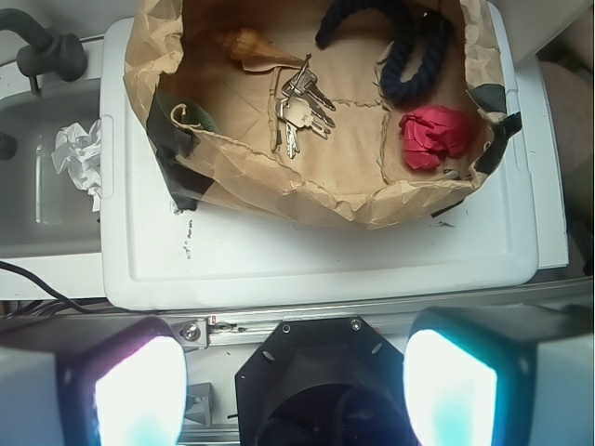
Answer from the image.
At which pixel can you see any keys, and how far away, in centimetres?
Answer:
(x=301, y=103), 28.7 cm
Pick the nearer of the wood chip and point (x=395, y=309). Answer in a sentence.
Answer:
I can't see the wood chip here.
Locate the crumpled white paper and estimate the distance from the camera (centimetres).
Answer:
(x=83, y=157), 31.7 cm
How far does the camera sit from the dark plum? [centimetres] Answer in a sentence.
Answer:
I can't find the dark plum in this picture.
